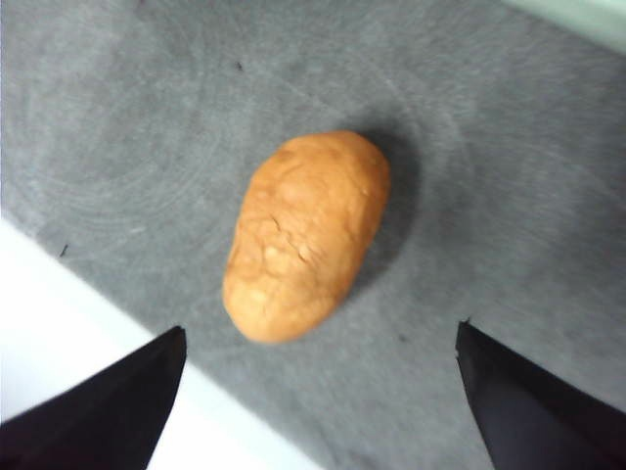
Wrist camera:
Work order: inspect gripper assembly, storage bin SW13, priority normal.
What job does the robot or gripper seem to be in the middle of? It seems to be approaching something on the surface below, perhaps to pick it up.
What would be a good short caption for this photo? A lumpy orange-brown object sits on a scuffed dark grey surface, with two dark gripper fingers at the bottom edge.
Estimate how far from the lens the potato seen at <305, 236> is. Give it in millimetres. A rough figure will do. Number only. 157
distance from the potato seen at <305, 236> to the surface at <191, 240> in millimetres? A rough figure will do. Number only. 90
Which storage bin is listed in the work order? SW13
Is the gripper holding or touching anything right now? No, it looks empty.
